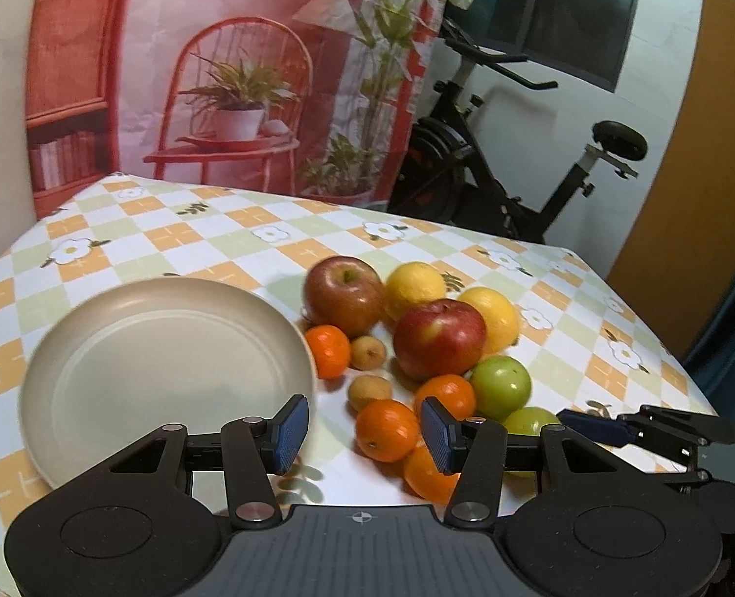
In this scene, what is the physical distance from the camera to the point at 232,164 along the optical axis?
34.39 inches

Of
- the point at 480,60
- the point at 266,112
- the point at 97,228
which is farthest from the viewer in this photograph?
the point at 480,60

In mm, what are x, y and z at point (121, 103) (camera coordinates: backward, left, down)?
(-556, 509, -417)

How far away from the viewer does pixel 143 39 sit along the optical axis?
0.503 metres

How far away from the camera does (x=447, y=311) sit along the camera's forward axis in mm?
251

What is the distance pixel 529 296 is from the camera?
1.419 feet

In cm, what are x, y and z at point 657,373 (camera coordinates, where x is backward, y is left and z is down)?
(-35.8, -37.9, 9.1)

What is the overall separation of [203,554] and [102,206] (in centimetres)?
50.7

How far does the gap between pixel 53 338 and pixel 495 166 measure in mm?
1628

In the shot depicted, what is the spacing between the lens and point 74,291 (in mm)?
253

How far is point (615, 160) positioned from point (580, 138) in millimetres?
327

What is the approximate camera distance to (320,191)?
1.164 m

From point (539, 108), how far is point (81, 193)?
156.0 cm

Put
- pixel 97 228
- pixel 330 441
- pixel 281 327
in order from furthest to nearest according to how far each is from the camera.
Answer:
pixel 97 228
pixel 281 327
pixel 330 441

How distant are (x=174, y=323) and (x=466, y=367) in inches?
8.50

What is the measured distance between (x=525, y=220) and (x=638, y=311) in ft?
1.835

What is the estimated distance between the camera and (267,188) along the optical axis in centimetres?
100.5

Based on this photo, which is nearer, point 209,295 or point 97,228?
point 209,295

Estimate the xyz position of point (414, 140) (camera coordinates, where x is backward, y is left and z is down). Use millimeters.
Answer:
(-1379, -189, -641)

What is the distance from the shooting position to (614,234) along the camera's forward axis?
1.220 m

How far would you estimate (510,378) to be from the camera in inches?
9.27

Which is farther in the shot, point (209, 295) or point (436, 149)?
point (436, 149)

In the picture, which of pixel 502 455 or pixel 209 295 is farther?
pixel 209 295
